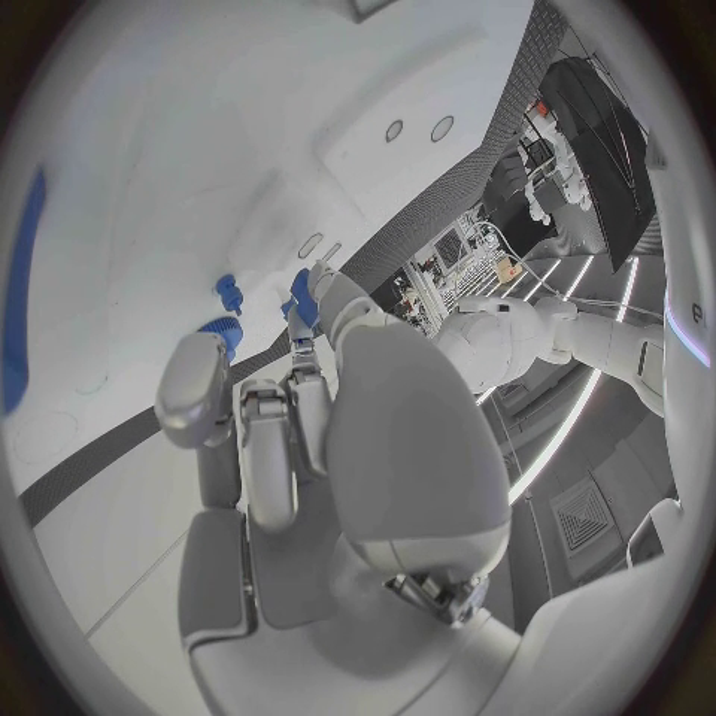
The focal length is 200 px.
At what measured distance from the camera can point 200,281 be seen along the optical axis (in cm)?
10.0

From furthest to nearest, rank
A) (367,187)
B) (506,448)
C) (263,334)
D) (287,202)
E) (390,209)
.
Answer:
(506,448) → (263,334) → (390,209) → (367,187) → (287,202)

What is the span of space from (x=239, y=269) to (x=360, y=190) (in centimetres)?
10.0

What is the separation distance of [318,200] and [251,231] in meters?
0.047

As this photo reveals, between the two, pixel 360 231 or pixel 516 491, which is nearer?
pixel 360 231

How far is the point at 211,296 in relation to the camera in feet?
0.390

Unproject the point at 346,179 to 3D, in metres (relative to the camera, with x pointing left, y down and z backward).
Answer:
(0.003, -0.096, -0.115)

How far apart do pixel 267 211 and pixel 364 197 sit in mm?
85

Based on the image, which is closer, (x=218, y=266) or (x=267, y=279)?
(x=218, y=266)

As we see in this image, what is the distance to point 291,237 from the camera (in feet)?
0.440

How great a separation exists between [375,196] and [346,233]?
0.140 ft

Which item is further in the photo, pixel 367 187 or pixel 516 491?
pixel 516 491

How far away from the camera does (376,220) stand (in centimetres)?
19.6

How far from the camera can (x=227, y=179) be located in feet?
0.210

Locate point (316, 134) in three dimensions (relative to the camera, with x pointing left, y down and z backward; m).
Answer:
(0.016, -0.086, -0.073)

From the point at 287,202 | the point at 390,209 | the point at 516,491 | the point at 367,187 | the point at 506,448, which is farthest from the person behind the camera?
the point at 506,448

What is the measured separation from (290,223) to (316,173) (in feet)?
0.111

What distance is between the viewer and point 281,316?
0.859ft

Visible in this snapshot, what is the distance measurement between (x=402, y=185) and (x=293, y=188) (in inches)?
4.54

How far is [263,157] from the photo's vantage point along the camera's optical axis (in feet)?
0.220

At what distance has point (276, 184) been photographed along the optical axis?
8.5 cm

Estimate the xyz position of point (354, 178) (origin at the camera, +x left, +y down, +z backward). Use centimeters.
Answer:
(-0.2, -9.9, -11.7)

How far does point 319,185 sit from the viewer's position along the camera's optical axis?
106 millimetres
